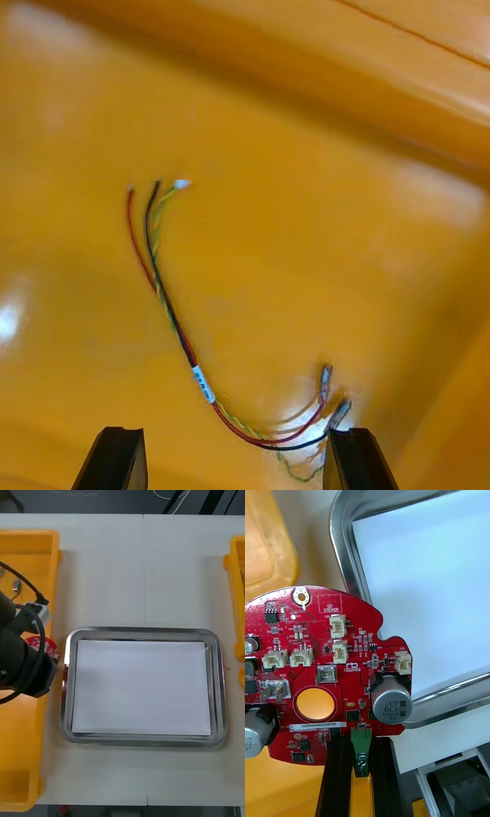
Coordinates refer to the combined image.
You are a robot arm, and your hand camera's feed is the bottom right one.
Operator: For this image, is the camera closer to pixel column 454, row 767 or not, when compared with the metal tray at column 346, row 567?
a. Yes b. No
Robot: b. No
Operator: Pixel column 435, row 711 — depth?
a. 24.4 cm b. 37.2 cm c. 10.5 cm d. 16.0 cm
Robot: a. 24.4 cm
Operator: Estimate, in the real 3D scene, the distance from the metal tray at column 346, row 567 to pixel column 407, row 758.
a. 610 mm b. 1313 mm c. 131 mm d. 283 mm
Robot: d. 283 mm
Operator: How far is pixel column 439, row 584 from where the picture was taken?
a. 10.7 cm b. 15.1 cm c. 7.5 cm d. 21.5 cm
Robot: d. 21.5 cm
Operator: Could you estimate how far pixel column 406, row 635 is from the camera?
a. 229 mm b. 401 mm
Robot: a. 229 mm
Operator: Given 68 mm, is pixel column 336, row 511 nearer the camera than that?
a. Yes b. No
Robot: b. No
